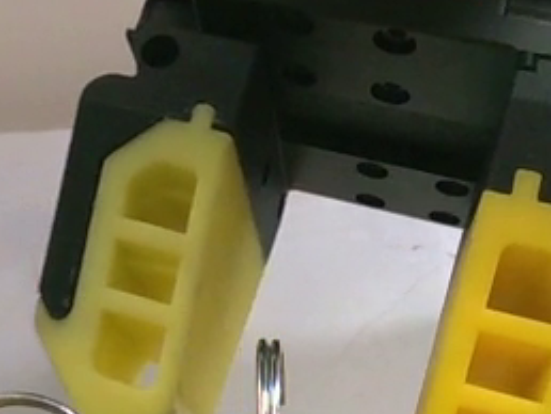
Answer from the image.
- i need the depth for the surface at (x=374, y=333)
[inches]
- 16.3in
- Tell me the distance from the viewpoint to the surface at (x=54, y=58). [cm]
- 71.4cm
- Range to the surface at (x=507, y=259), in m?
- 0.121m
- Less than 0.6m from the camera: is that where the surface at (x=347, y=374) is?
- yes
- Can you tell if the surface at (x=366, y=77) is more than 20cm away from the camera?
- no
